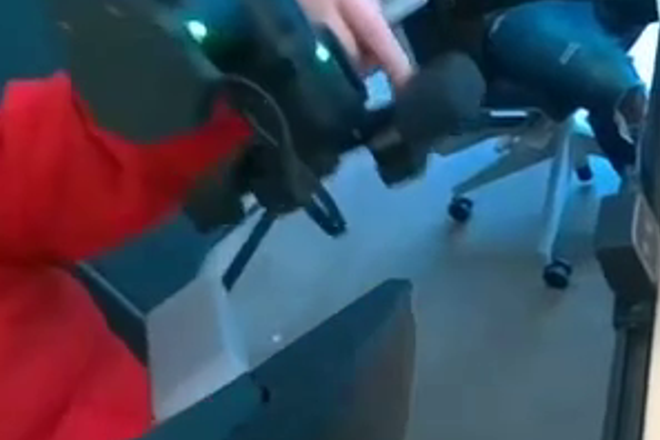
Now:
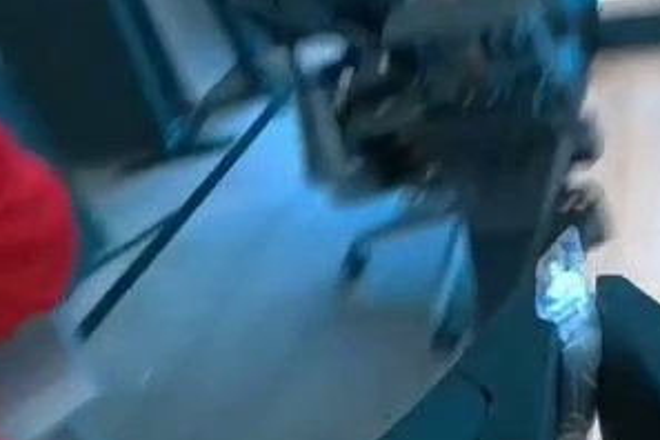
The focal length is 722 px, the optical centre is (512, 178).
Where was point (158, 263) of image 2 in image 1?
[276, 229]
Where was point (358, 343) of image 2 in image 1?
[472, 288]
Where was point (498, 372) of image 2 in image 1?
on the gripper
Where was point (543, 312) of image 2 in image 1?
moved
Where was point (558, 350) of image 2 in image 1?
on the gripper
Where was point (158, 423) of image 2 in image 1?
hidden
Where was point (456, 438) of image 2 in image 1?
on the gripper
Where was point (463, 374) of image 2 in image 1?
on the gripper
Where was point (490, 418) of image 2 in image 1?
on the gripper
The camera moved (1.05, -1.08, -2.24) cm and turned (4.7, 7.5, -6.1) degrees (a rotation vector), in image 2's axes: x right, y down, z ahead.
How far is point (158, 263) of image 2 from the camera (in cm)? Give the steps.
Match in image 1: (276, 229)
Lens distortion: small
With the camera's turn undone = (276, 229) rotated by (-4.7, -7.5, 6.1) degrees = (156, 261)
Disparity in x = 156 − 158 = -2 px, too small to triangulate
Estimated depth ≈ 209.4 cm
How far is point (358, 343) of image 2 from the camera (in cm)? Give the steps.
Match in image 1: (472, 288)
Lens distortion: small
With the camera's turn undone = (472, 288) rotated by (-4.7, -7.5, 6.1) degrees = (359, 342)
Disparity in x = 359 − 358 = 1 px, too small to triangulate
Estimated depth ≈ 167.0 cm
